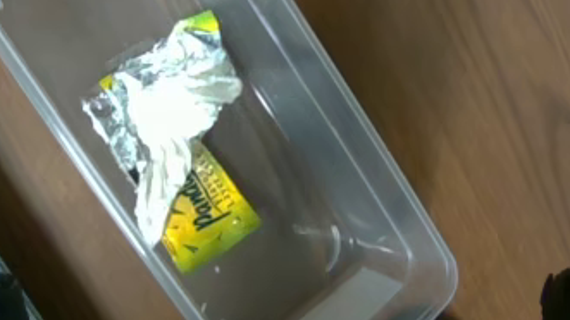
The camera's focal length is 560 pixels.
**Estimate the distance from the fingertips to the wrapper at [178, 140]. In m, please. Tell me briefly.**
Around 0.226m to the wrapper at [178, 140].

